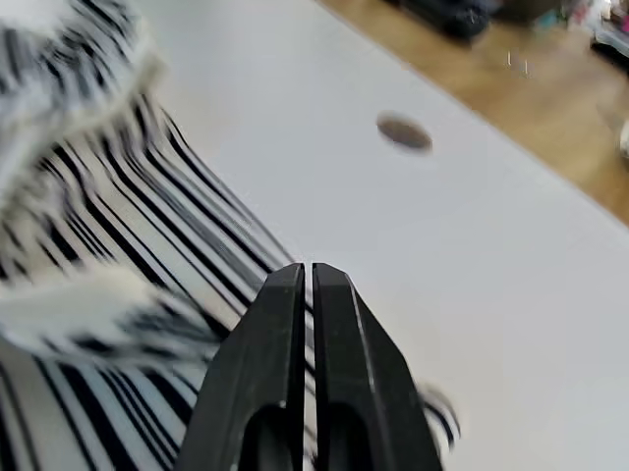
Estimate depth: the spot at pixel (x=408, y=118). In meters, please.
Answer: 0.267 meters.
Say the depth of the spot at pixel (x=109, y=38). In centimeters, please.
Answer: 20.0 centimeters.
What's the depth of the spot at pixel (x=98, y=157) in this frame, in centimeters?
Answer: 14.8 centimeters.
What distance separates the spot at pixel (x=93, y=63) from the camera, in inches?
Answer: 7.2 inches.
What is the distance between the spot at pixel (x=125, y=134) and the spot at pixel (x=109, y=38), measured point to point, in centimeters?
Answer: 9.9 centimeters.
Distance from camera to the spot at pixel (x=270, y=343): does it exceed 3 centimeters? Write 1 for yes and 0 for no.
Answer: 1
